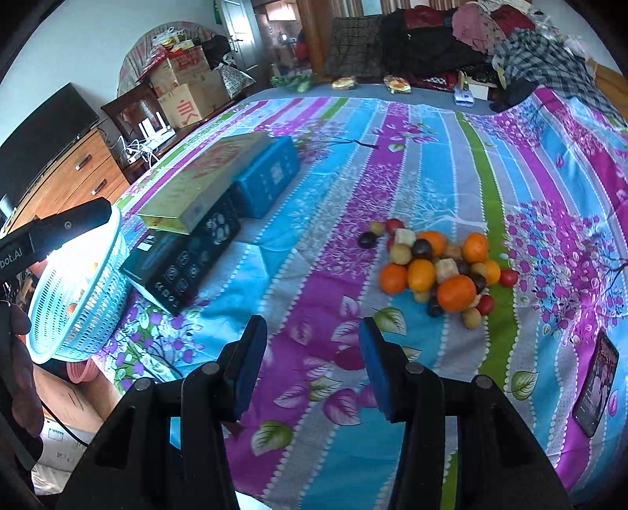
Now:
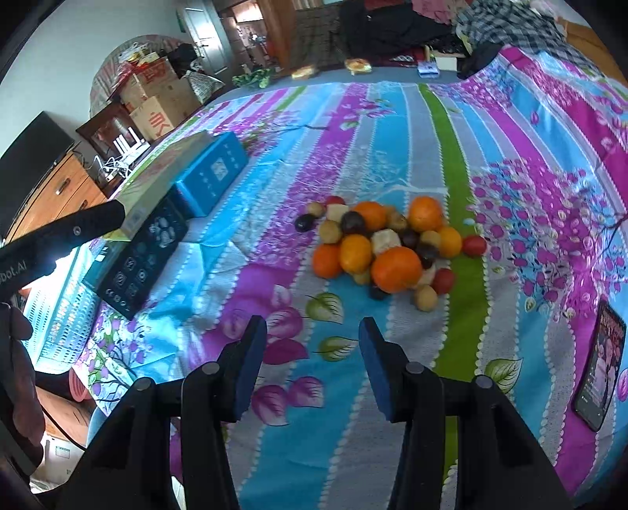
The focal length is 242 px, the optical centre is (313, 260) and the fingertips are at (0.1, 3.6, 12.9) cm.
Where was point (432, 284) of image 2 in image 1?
[477, 307]
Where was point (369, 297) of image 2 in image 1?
[427, 314]
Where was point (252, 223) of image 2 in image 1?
[314, 233]
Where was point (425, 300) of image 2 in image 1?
[471, 320]
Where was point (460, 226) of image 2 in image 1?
[498, 259]
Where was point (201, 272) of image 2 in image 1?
[263, 275]
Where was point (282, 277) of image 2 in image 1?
[349, 289]
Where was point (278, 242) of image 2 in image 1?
[342, 255]
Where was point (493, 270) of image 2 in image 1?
[521, 300]
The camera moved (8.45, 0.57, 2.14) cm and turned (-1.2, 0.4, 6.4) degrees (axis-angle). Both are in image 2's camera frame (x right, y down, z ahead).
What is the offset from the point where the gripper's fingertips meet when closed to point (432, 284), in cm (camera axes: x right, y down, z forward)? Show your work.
In image 1: (477, 307)
Lens distortion: too large to triangulate
Depth by eye ≈ 22.9 cm
Right of the camera ≈ 12.4 cm
Down from the camera ≈ 2.5 cm
From the fingertips = (right, down, depth) − fingertips = (12.4, 2.5, 22.9) − (0.1, 3.6, 12.9) = (12.3, -1.1, 10.0) cm
Between the fingers? no
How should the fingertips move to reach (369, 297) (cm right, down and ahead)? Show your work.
In image 1: (427, 314)
Lens distortion: too large to triangulate
Depth by eye ≈ 24.8 cm
Right of the camera ≈ 6.0 cm
Down from the camera ≈ 3.9 cm
From the fingertips = (right, down, depth) − fingertips = (6.0, 3.9, 24.8) − (0.1, 3.6, 12.9) = (5.9, 0.3, 11.9) cm
Between the fingers? no
